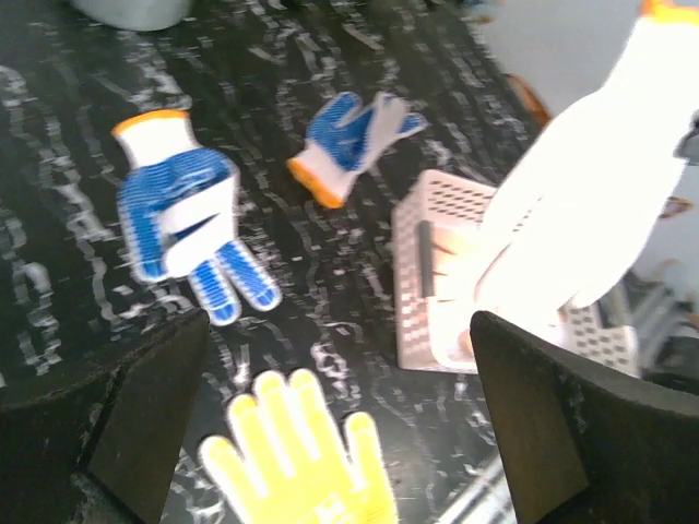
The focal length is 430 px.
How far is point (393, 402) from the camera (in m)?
0.44
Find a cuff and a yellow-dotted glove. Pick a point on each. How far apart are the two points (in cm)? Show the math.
Cuff: at (151, 137), depth ≈ 41.3 cm
Yellow-dotted glove: at (292, 474), depth ≈ 37.0 cm
Gap across the image ≈ 33.8 cm
Depth gap = 41.3 - 37.0 = 4.3 cm
Total distance = √(gap across the image² + depth gap²) = √(33.8² + 4.3²) = 34.1 cm
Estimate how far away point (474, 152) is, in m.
0.64
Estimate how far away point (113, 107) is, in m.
0.42
